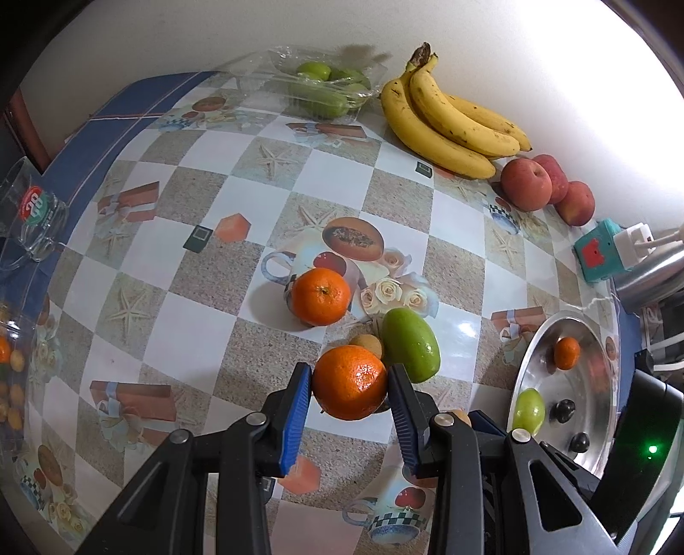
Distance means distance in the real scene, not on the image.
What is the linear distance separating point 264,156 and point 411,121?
165 mm

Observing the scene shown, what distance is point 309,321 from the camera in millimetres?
171

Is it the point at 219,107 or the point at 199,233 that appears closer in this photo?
the point at 199,233

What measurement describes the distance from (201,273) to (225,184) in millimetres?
91

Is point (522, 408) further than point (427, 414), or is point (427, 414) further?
point (522, 408)

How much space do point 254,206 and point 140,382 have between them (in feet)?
0.571

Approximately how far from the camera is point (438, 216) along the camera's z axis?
0.779 ft

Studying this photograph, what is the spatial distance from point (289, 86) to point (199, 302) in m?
0.250

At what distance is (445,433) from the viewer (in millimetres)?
69

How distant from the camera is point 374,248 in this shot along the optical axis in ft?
0.710

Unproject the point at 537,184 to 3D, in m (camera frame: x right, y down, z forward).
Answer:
(0.232, -0.142, 0.234)

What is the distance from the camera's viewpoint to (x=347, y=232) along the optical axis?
216 mm

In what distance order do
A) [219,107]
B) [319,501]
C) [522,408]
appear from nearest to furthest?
[319,501]
[522,408]
[219,107]

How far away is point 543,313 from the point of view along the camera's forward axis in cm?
23.5

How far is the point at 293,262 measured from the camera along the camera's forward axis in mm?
200

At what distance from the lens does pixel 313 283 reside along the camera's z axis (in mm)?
164

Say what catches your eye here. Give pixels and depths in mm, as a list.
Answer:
- checked tablecloth (180, 273): 180 mm

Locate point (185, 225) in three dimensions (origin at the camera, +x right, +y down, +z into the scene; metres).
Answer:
(-0.140, -0.066, 0.192)
